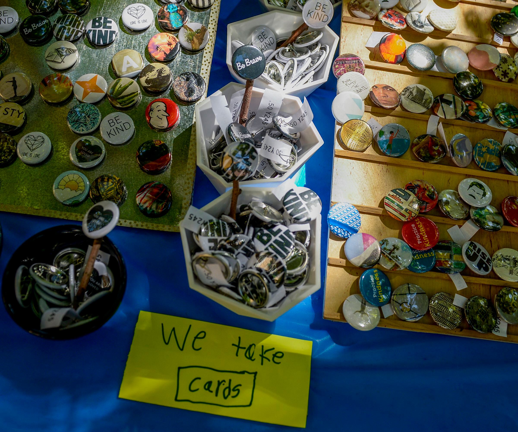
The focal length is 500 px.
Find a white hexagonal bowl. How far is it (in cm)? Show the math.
Location: (232, 303)
Endpoints: (180, 222), (309, 295)
Size in the image = √((309 − 180)² + (295 − 222)²) = 148 px
Actual size ≈ 12.1 cm
Distance from the camera = focal length × actual size ÷ size in the image = 500 × 12.1 ÷ 148 = 40.9 cm
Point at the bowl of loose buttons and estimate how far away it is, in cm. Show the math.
Location: (246, 250)
Endpoints: (180, 228), (319, 280)
Size in the image = √((319 − 180)² + (280 − 228)²) = 148 px
Actual size ≈ 12.2 cm
Distance from the camera = focal length × actual size ÷ size in the image = 500 × 12.2 ÷ 148 = 41.2 cm
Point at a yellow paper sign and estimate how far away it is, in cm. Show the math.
Location: (218, 369)
Endpoints: (129, 354), (308, 386)
Size in the image = √((308 − 129)² + (386 − 354)²) = 182 px
Actual size ≈ 16.3 cm
Distance from the camera = focal length × actual size ÷ size in the image = 500 × 16.3 ÷ 182 = 44.8 cm
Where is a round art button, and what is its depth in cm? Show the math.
Location: (375, 287)
Endpoints: (367, 270), (384, 304)
Size in the image = √((384 − 367)² + (304 − 270)²) = 38 px
Actual size ≈ 3.7 cm
Distance from the camera = focal length × actual size ÷ size in the image = 500 × 3.7 ÷ 38 = 48.7 cm
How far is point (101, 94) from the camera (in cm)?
50.4
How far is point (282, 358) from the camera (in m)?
0.47
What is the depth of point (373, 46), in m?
0.56
